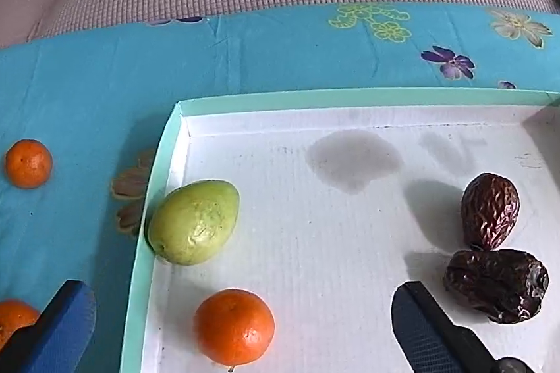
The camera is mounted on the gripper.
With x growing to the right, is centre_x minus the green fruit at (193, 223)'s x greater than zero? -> yes
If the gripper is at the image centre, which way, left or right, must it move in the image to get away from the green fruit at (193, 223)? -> right
